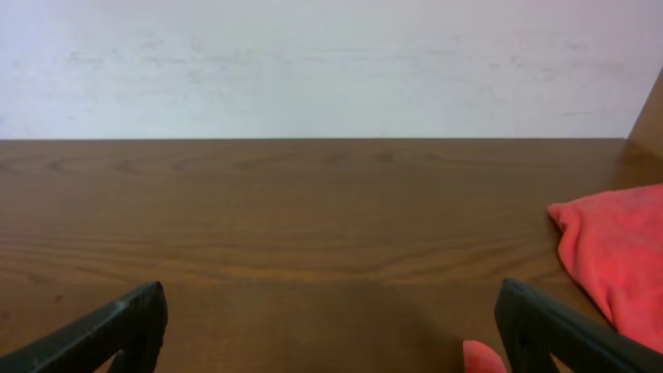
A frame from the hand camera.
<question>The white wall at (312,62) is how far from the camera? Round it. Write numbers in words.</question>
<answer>Fifty-five centimetres</answer>
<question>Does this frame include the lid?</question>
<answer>No</answer>
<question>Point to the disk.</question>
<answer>No disk visible</answer>
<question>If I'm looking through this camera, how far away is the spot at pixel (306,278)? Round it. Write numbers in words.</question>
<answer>Thirty-three centimetres</answer>
